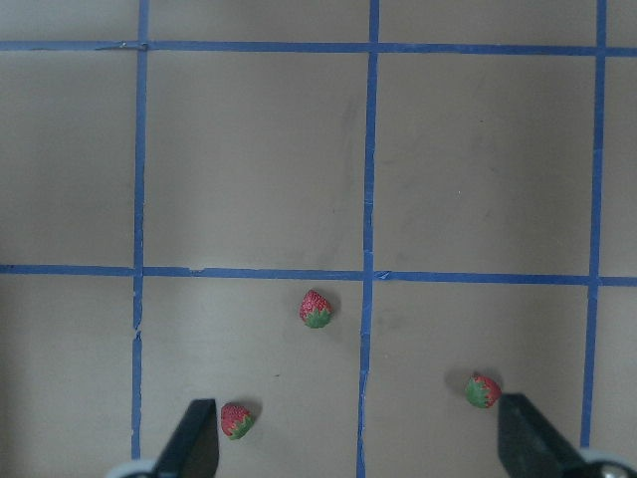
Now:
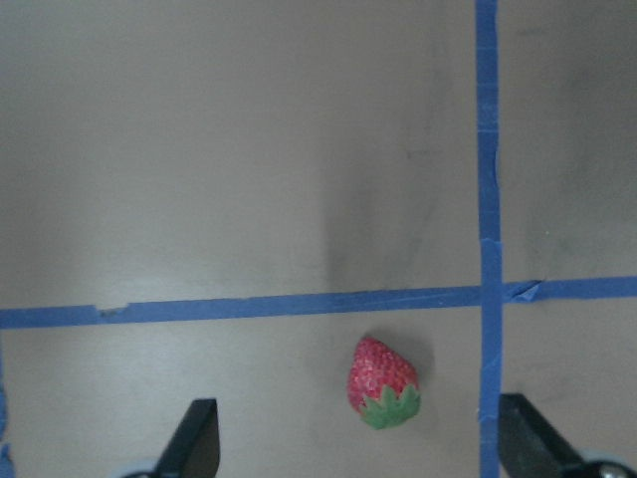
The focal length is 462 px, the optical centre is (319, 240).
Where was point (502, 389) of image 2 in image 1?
[371, 320]
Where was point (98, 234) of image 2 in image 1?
[195, 235]
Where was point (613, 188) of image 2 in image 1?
[422, 232]
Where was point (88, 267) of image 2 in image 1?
[188, 249]
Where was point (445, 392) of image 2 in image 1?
[345, 320]
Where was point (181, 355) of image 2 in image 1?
[226, 293]
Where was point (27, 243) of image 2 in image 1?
[163, 237]
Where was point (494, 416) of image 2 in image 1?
[367, 333]
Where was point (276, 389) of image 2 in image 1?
[267, 313]
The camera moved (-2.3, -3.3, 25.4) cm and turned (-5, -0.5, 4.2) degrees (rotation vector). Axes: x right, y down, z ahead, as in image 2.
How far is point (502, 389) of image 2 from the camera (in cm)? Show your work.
Match in image 1: (371, 320)
Lens distortion: small
With the camera's turn undone = (371, 320) rotated by (5, 0.5, -4.2) degrees = (379, 275)
Disparity in x = 379 - 502 = -123 px
Pixels from centre = 379 - 319 = 60 px
Depth = (focal length * move right - pixels from centre * move ahead) / disparity = (462 * (-2.3) - 60 * 25.4) / (-123) = (-1062.6 - 1524) / (-123) = -2586.6 / (-123) = 21.0 cm
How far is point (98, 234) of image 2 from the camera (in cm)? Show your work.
Match in image 1: (195, 235)
Lens distortion: small
With the camera's turn undone = (195, 235) rotated by (5, 0.5, -4.2) degrees = (197, 204)
Disparity in x = 197 - 98 = 99 px
Pixels from centre = 197 - 319 = -122 px
Depth = (focal length * move right - pixels from centre * move ahead) / disparity = (462 * (-2.3) - (-122) * 25.4) / 99 = (-1062.6 - (-3098.8)) / 99 = 2036.2 / 99 = 20.6 cm
